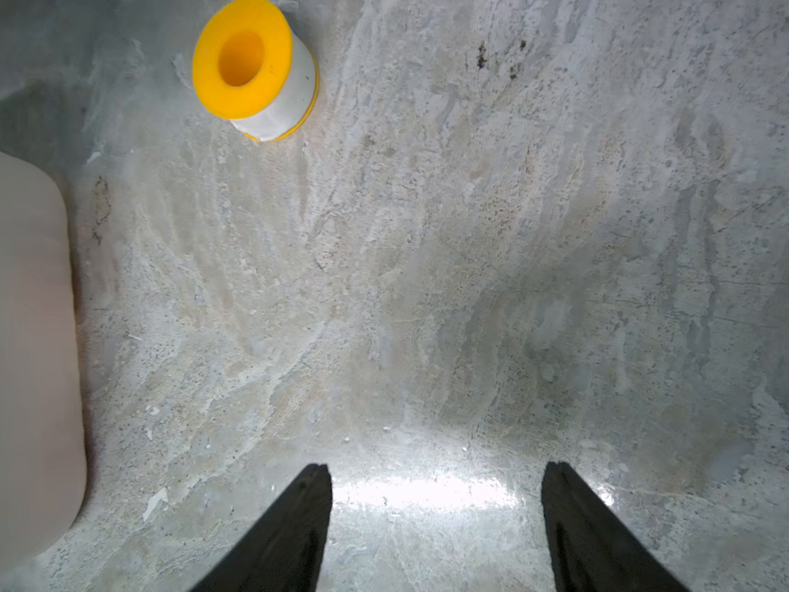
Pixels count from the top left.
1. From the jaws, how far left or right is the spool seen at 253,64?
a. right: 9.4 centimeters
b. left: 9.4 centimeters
b
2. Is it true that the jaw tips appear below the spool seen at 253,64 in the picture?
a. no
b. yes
b
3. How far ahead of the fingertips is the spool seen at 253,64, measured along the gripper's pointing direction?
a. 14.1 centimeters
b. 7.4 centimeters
a
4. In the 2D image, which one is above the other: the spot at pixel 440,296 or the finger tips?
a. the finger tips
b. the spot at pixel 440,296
b
